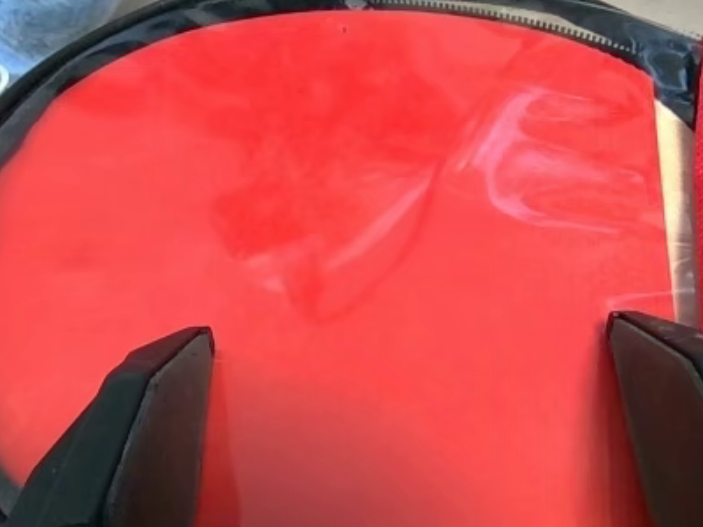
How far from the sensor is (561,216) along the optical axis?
0.460 feet

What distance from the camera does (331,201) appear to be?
0.144m

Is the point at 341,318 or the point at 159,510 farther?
the point at 341,318

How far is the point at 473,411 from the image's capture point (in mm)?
116

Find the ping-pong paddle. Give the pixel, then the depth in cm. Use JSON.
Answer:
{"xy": [329, 285], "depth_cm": 13.2}

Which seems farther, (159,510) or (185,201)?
(185,201)

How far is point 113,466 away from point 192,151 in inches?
3.48

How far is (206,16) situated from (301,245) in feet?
0.252

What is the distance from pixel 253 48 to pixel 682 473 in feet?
0.437

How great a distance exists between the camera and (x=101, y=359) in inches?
4.83

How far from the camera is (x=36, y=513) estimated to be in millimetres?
74

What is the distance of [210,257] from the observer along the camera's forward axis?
0.450ft

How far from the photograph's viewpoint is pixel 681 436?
92 mm

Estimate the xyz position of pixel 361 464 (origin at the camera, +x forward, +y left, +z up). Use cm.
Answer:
(11.1, -0.2, -3.3)

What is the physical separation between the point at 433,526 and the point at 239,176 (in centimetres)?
8.3

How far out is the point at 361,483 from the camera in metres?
0.109

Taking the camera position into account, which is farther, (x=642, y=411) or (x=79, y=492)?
(x=642, y=411)

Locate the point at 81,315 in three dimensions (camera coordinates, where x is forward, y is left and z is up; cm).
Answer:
(12.9, 5.0, -1.0)
